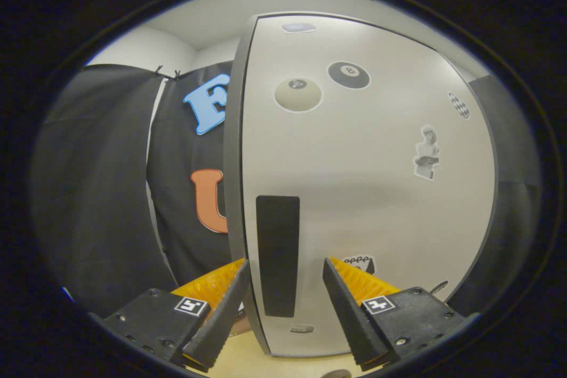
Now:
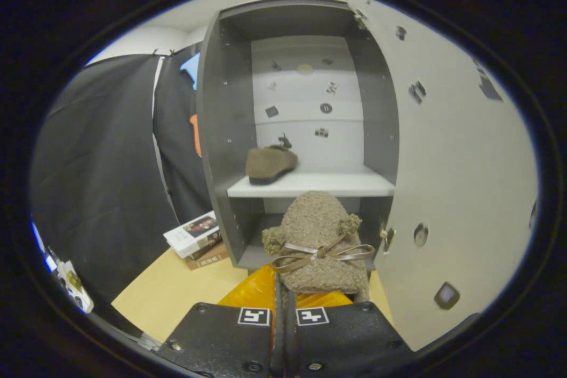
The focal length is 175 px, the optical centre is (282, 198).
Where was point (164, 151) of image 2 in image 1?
[158, 207]
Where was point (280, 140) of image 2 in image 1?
hidden
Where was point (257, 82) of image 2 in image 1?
hidden
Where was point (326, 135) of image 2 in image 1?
hidden
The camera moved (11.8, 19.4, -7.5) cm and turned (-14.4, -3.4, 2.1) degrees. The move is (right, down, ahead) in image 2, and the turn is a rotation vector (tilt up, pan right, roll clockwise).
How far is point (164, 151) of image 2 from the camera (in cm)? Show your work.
In image 1: (158, 207)
Lens distortion: too large to triangulate
Depth ≈ 81.0 cm
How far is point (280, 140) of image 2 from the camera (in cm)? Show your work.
In image 1: hidden, so can't triangulate
Depth ≈ 52.3 cm
